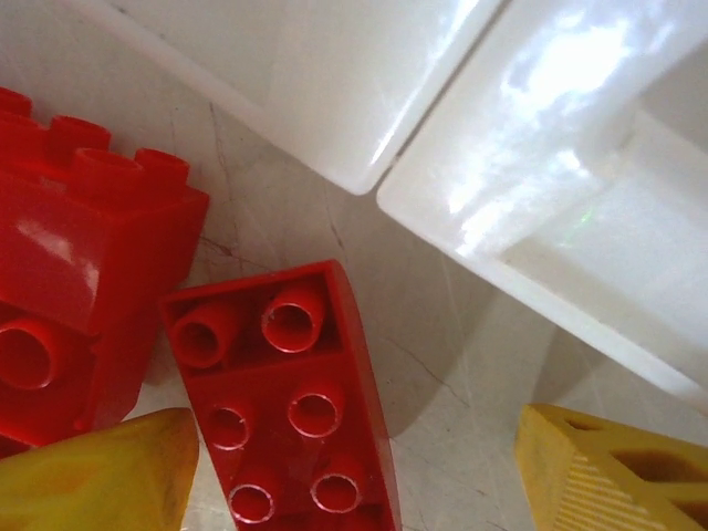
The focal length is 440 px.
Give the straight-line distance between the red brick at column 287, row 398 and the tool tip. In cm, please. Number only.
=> 2.4
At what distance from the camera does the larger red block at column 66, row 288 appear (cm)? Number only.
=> 6.1
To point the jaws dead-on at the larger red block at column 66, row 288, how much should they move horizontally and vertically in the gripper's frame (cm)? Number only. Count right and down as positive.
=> -4.1, -4.3
